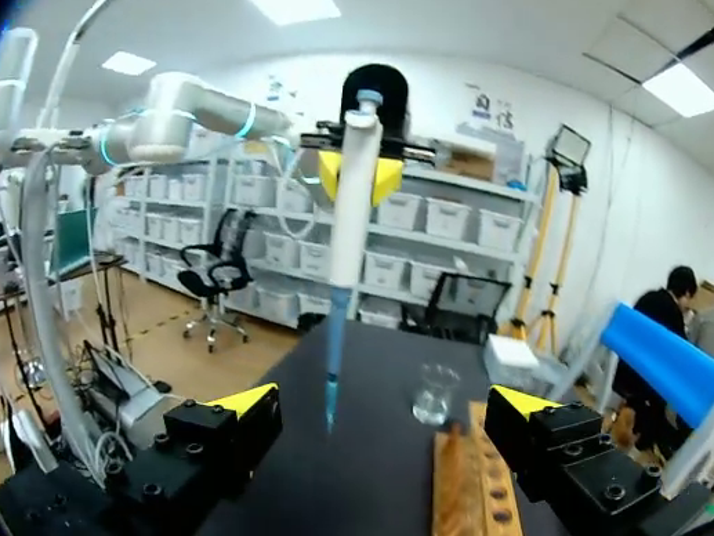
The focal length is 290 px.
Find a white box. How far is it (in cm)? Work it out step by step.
Pixel: (449, 216)
Opposite edges: (426, 215), (466, 223)
Apparent size = √((466 - 426)² + (223 - 215)²) = 41 px
Physical size ≈ 26.1 cm
Distance from the camera = focal length × physical size / apparent size = 290 × 26.1 / 41 = 184.6 cm
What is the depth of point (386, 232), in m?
1.904
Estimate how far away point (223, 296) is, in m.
2.303
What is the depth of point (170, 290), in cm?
250.5
